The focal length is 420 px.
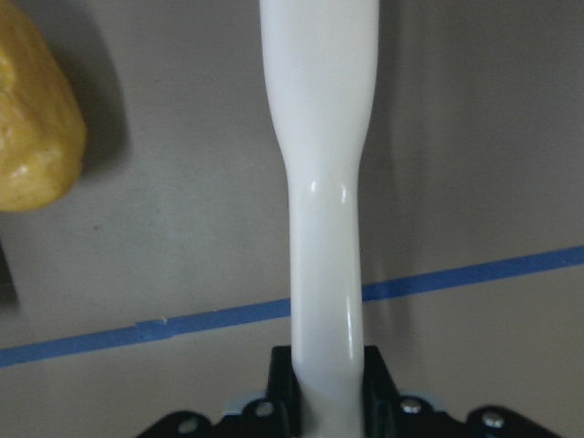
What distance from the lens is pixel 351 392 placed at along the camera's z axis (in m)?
0.133

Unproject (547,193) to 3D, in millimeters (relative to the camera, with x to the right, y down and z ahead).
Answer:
(123, -11, 207)

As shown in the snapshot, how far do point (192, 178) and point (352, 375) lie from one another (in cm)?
11.9

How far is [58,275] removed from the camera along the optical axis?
214mm

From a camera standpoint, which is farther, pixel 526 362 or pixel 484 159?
pixel 526 362

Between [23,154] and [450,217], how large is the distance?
0.186 metres

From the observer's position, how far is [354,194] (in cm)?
14.5

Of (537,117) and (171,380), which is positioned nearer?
(537,117)

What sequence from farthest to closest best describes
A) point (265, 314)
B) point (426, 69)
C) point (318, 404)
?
point (265, 314)
point (426, 69)
point (318, 404)

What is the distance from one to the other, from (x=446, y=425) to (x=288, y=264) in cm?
11.8

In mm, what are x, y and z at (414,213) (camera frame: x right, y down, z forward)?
(58, -2, 208)

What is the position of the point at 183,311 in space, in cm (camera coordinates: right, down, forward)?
(-5.9, 5.0, 21.9)

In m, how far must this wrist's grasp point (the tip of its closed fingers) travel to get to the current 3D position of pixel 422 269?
0.083

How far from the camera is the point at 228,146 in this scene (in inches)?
7.86

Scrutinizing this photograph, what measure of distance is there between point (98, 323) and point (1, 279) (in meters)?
0.053

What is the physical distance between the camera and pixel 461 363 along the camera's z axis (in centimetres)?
22.7

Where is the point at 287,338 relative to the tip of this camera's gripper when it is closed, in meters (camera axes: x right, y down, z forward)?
(-0.016, 0.005, 0.064)

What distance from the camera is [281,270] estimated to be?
0.703 feet

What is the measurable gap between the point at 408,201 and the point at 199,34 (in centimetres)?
12.4

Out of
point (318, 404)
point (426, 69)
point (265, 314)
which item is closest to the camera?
point (318, 404)

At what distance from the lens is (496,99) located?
196 millimetres

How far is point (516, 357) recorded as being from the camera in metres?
0.227

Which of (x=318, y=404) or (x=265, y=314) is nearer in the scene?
(x=318, y=404)

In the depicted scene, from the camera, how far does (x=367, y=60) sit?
0.145 m

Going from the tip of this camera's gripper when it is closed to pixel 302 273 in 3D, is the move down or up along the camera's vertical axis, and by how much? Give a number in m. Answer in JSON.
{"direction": "up", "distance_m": 0.041}

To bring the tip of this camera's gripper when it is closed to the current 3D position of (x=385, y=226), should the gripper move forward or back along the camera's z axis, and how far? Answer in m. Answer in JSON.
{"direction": "forward", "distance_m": 0.050}

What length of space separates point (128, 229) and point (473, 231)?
171 mm
